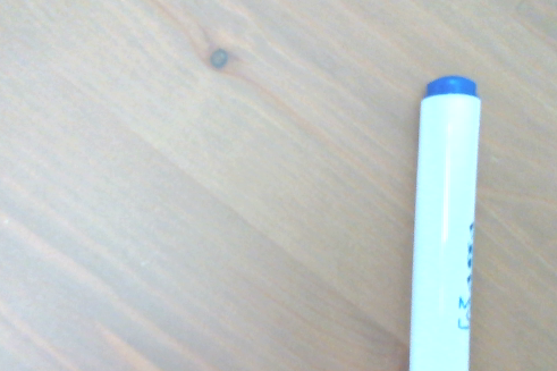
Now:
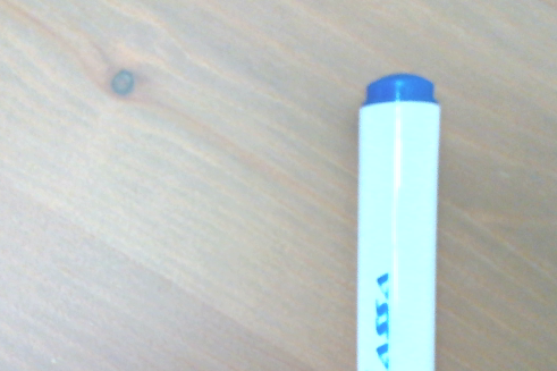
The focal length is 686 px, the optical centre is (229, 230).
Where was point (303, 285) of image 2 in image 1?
[337, 226]
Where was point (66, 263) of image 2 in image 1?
[160, 190]
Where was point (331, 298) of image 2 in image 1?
[358, 239]
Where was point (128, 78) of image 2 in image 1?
[223, 56]
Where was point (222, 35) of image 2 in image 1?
[297, 32]
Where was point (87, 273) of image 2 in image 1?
[176, 200]
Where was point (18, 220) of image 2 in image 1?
[128, 153]
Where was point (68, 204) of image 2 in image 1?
[167, 145]
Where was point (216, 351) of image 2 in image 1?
[266, 269]
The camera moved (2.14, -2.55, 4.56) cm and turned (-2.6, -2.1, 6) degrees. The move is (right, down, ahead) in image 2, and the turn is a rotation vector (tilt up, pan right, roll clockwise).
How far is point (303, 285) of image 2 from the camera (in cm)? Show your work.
Match in image 1: (337, 226)
Lens distortion: small
Corrected for the turn = (337, 226) rotated by (2.6, 2.1, -6) degrees = (360, 182)
Disparity in y = 182 - 285 = -103 px
Pixels from centre = 182 - 230 = -48 px
Depth = (focal length · move down - pixels from centre · move ahead) / disparity = (686 · (-2.55) - (-48) · 4.56) / (-103) = (-1749.3 - (-218.88)) / (-103) = -1530.42 / (-103) = 14.9 cm
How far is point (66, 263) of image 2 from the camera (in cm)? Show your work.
Match in image 1: (160, 190)
Lens distortion: small
Corrected for the turn = (160, 190) rotated by (2.6, 2.1, -6) degrees = (180, 165)
Disparity in x = 180 - 66 = 114 px
Pixels from centre = 180 - 229 = -49 px
Depth = (focal length · move right - pixels from centre · move ahead) / disparity = (686 · 2.14 - (-49) · 4.56) / 114 = (1468.04 - (-223.44)) / 114 = 1691.48 / 114 = 14.8 cm
